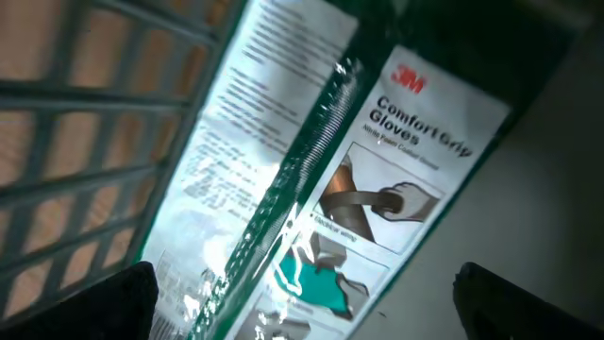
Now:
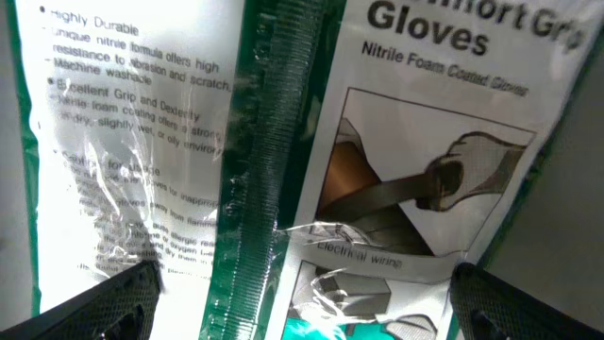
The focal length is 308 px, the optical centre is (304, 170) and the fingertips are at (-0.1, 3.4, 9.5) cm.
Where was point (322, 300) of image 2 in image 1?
[308, 249]
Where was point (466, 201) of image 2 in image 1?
[404, 222]
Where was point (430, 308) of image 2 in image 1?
[367, 277]
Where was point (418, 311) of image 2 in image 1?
[360, 279]
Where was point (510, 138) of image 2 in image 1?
[430, 191]
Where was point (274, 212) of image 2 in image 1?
[299, 191]
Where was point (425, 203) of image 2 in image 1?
[375, 208]
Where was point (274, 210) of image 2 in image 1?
[299, 190]
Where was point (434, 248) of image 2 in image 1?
[376, 239]
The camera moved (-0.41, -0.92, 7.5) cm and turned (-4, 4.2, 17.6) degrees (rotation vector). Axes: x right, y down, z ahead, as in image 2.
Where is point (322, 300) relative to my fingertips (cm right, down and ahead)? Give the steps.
Same point in image 1: (308, 249)
Lens distortion: small
With the camera's turn undone = (308, 249) rotated by (4, -4.2, -17.6) degrees = (306, 225)
Shift in y = 225 − 300 = -75 px
Pixels from centre = 225 − 170 = 55 px
Depth = (focal length × move down − pixels from centre × move ahead) ÷ shift = (308 × (-0.92) − 55 × 7.5) ÷ (-75) = (-283.36 − 412.5) ÷ (-75) = -695.86 ÷ (-75) = 9.3 cm
Right of the camera = (x − centre x) × depth ÷ focal length = (322 − 304) × 9.3 ÷ 308 = 0.5 cm
Down from the camera = (y − centre y) × depth ÷ focal length = (300 − 170) × 9.3 ÷ 308 = 3.9 cm
From the fingertips = (right, down, depth) − fingertips = (0.5, 3.9, 9.3) − (-0.1, 3.4, 9.5) = (0.6, 0.5, -0.2) cm
Between the fingers? yes
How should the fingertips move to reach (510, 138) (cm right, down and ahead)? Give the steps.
Same point in image 1: (430, 191)
Lens distortion: small
With the camera's turn undone = (430, 191) rotated by (4, -4.2, -17.6) degrees = (402, 135)
Shift in x = 402 − 510 = -108 px
Pixels from centre = 402 − 304 = 98 px
Depth = (focal length × move right − pixels from centre × move ahead) ÷ shift = (308 × (-0.41) − 98 × 7.5) ÷ (-108) = (-126.28 − 735) ÷ (-108) = -861.28 ÷ (-108) = 8.0 cm
Right of the camera = (x − centre x) × depth ÷ focal length = (510 − 304) × 8.0 ÷ 308 = 5.4 cm
Down from the camera = (y − centre y) × depth ÷ focal length = (138 − 170) × 8.0 ÷ 308 = -0.8 cm
From the fingertips = (right, down, depth) − fingertips = (5.4, -0.8, 8.0) − (-0.1, 3.4, 9.5) = (5.5, -4.2, -1.5) cm
Between the fingers? no
